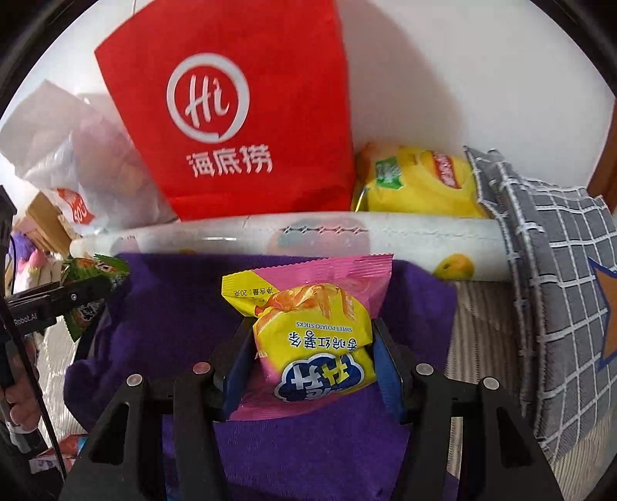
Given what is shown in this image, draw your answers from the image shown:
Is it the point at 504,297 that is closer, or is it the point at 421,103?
the point at 504,297

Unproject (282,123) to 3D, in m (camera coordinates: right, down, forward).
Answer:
(-0.023, -0.106, 0.157)

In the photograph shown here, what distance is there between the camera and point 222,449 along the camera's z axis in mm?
128

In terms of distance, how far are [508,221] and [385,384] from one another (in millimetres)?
194

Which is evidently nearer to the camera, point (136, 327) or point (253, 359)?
point (253, 359)

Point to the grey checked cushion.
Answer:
[559, 270]

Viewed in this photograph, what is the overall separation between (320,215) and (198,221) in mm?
123

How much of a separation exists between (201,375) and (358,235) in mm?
150

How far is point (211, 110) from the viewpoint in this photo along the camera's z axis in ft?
0.499

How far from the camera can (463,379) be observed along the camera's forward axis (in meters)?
0.144

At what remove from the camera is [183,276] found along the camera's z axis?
0.214m

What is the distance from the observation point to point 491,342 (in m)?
0.156

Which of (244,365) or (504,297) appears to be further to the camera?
(504,297)

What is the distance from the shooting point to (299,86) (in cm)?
13.0

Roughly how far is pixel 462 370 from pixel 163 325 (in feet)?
0.897

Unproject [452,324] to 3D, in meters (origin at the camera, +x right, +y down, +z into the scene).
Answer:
(0.106, 0.048, 0.155)

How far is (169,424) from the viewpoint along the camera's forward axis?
143 millimetres

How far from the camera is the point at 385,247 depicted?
0.179 metres

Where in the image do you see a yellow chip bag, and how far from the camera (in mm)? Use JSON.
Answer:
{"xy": [417, 181], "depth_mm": 214}
